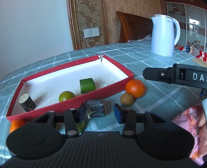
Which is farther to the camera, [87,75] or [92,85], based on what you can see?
[87,75]

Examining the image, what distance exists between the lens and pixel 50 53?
0.735m

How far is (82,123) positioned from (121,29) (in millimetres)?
1157

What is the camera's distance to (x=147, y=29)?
128.8 centimetres

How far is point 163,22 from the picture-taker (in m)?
0.335

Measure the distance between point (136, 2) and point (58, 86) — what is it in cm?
167.8

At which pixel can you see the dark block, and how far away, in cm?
(95, 107), 14.1 cm

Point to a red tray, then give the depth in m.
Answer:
[72, 103], 0.165 m

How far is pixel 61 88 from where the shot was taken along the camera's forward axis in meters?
0.242

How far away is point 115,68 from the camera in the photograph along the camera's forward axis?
0.934 ft

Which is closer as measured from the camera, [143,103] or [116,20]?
[143,103]

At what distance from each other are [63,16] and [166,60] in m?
0.842

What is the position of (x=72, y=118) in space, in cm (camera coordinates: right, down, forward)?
(-2.5, 3.2, 7.8)

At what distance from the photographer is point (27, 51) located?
600 millimetres

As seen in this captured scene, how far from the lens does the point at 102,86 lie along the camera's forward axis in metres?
0.239

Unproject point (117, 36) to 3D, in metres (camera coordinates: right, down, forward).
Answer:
(0.218, -0.566, 1.105)

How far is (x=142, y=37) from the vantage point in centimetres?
123.4

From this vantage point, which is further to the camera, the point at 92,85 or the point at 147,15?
the point at 147,15

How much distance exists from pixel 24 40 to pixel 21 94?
0.634 meters

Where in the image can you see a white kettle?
(164, 35)

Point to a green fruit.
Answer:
(66, 96)
